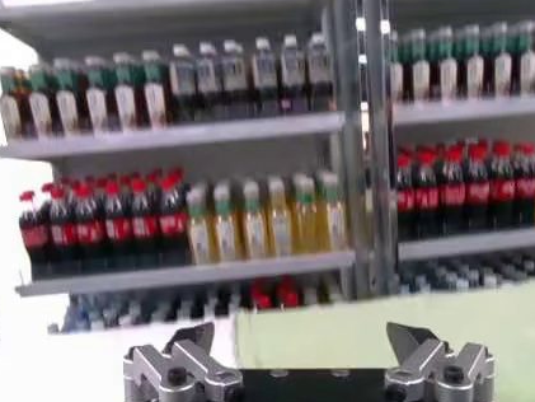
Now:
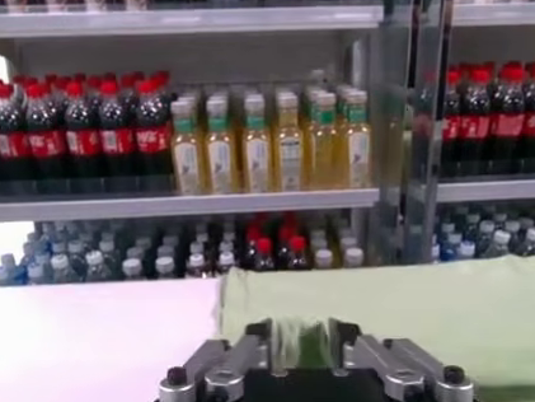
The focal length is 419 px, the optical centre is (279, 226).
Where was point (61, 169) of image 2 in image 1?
[101, 251]
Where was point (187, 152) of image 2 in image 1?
[199, 231]
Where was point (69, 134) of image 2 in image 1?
[107, 222]
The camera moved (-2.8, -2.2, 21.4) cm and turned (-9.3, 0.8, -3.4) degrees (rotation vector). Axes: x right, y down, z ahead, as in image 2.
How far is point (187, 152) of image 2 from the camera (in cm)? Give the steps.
Same point in image 1: (199, 231)
Lens distortion: small
Corrected for the turn = (199, 231) rotated by (9.3, -0.8, 3.4) degrees = (194, 157)
Disparity in x = 194 − 187 = 7 px, too small to triangulate
Depth by eye ≈ 86.7 cm
